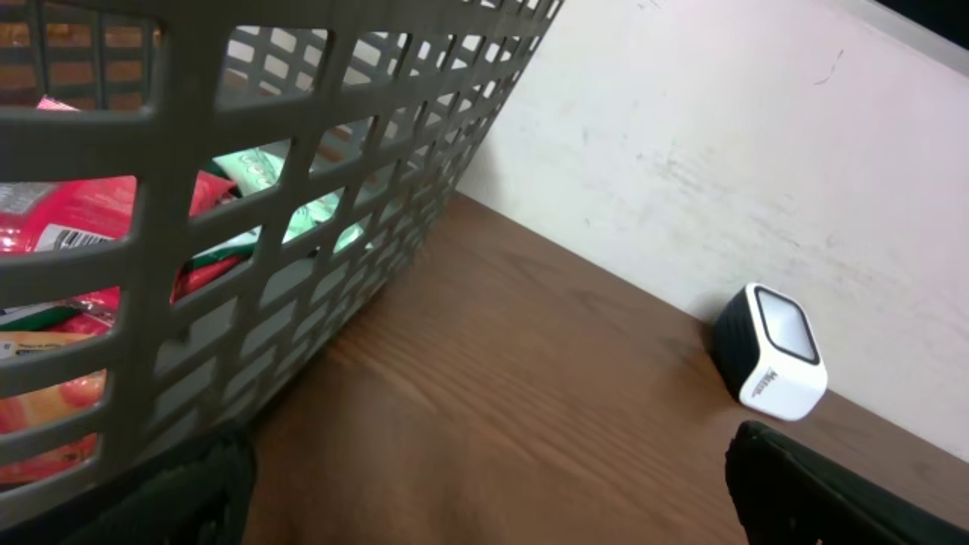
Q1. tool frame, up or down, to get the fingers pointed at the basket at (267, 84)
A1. up

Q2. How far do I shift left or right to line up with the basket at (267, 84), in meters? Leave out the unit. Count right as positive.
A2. -0.183

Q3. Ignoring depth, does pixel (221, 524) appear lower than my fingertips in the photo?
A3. yes

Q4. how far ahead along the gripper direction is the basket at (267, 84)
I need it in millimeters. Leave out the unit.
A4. 361

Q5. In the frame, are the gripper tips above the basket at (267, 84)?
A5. no

